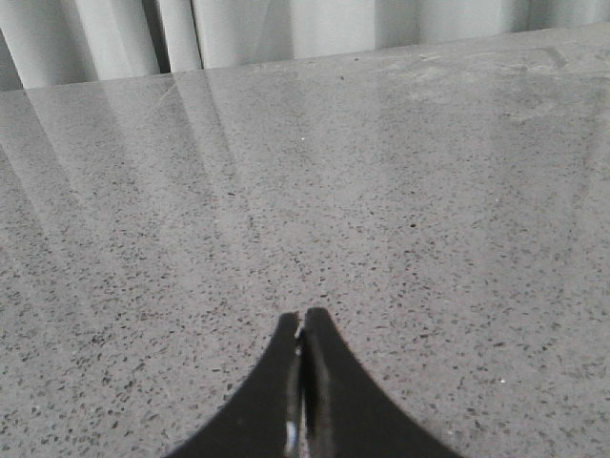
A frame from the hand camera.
**Question:** The surface at x=562, y=269 or the surface at x=369, y=179: which one is nearer the camera?
**Answer:** surface at x=562, y=269

**Question:** The surface at x=448, y=151 or the surface at x=50, y=273: which one is nearer the camera?
**Answer:** surface at x=50, y=273

**Question:** The surface at x=574, y=137 or the surface at x=582, y=44: which one is nearer the camera?
**Answer:** surface at x=574, y=137

**Question:** What's the camera depth reading for the surface at x=376, y=336, in millimeters? No need to be exact. Leave out the unit.
**Answer:** 193

**Question:** Based on this photo, what's the distance between the surface at x=574, y=137 and the surface at x=448, y=151, in millimeters? No need to be exact. Leave out the unit.
**Answer:** 84

